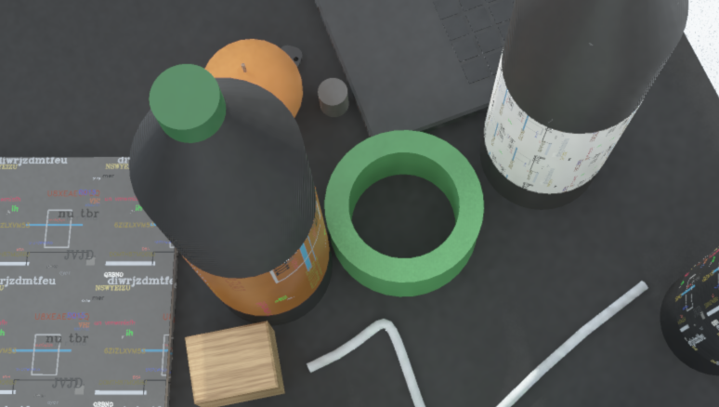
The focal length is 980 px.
Taking depth into account, what's the distance between the cap at (333, 97) and the block at (234, 365)?
The cap at (333, 97) and the block at (234, 365) are 8.2 inches apart.
How far from the camera would you say the cap at (333, 97) is?
The cap at (333, 97) sits 28.5 inches from the camera.
The surface at (502, 31) to the surface at (513, 82), how far?
The estimated distance from the surface at (513, 82) to the surface at (502, 31) is 7.7 inches.
So how far away from us is the surface at (475, 400) in this picture?
The distance between the camera and the surface at (475, 400) comes out to 26.8 inches.
If I'm looking through this camera, how far away is the block at (234, 365)?
The distance between the lens and the block at (234, 365) is 25.6 inches.
Depth of the surface at (601, 361) from the viewer?
Seen from the camera, the surface at (601, 361) lies at a depth of 27.0 inches.
Find the depth of the surface at (513, 82).
The depth of the surface at (513, 82) is 22.2 inches.
What's the distance to the surface at (502, 31) from the camera position?
The camera depth at the surface at (502, 31) is 29.4 inches.
